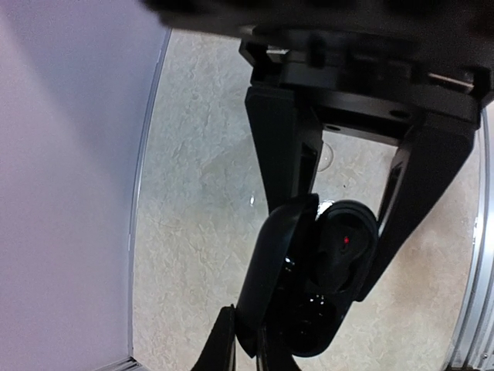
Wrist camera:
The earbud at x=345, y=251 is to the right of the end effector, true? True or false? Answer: True.
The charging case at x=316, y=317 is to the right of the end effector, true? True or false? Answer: True.
